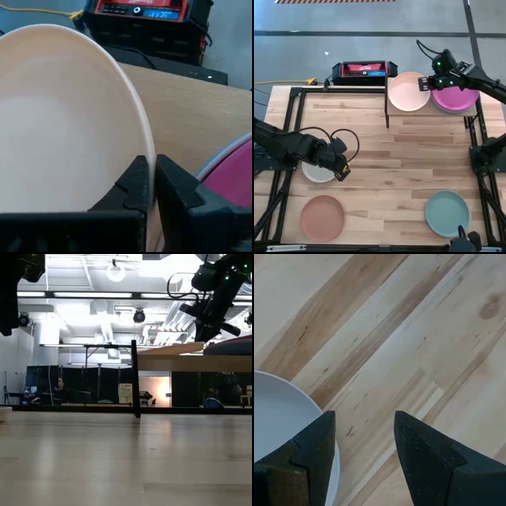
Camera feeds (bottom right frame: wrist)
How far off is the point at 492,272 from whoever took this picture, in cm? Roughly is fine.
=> Close to 28 centimetres.
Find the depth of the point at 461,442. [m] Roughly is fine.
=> It's roughly 0.27 metres from the lens.
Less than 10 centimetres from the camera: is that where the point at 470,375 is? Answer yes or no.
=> No.
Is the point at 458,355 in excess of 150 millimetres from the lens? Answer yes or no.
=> Yes.
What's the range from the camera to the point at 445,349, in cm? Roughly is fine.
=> Roughly 27 centimetres.
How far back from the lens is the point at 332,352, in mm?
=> Its depth is about 235 millimetres.
